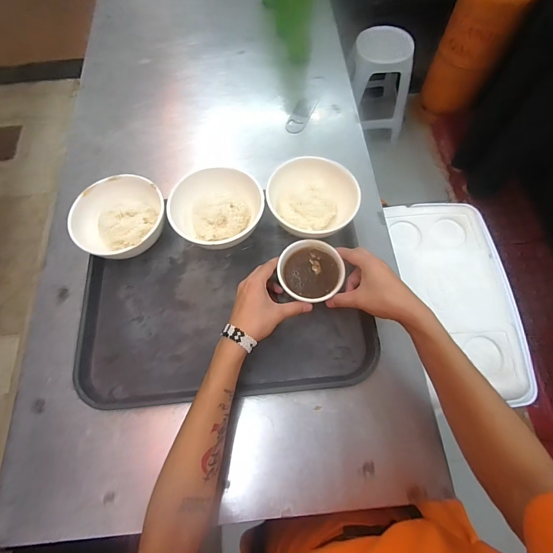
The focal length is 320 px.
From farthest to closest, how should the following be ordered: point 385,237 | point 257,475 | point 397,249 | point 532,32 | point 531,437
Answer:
point 532,32, point 397,249, point 385,237, point 257,475, point 531,437

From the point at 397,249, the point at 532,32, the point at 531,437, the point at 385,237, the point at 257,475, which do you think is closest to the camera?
the point at 531,437

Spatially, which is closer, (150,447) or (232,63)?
(150,447)

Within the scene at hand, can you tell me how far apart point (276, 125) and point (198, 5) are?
1.609ft

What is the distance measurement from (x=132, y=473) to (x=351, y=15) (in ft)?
6.628

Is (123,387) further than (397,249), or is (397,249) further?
(397,249)

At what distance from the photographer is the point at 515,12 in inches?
54.06

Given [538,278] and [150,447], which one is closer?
[150,447]

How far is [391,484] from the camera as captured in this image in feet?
1.388

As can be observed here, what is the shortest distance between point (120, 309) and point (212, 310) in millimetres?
146

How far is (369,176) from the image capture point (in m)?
0.602

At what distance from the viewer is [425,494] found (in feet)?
1.376

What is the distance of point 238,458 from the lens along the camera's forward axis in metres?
0.437

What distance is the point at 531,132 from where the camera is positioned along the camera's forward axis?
1457 millimetres

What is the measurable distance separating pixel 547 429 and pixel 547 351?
1.133ft

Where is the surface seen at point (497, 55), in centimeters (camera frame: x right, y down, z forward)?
(101.8, -101.9, 148.7)

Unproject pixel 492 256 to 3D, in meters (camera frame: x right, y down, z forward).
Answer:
(0.489, -0.045, 0.729)

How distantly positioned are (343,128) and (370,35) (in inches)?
48.61

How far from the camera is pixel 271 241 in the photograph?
559 millimetres

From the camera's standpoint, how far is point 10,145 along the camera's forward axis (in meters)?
2.175

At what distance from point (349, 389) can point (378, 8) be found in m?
1.985

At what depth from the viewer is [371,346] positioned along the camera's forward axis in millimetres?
482

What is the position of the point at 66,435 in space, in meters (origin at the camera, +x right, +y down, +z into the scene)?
(-0.294, 0.223, 0.447)
